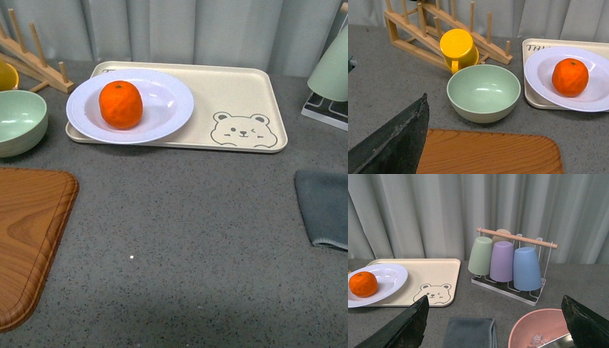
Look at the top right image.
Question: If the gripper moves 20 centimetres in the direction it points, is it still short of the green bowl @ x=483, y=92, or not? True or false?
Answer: true

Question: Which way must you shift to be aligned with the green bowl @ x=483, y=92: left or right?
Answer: left

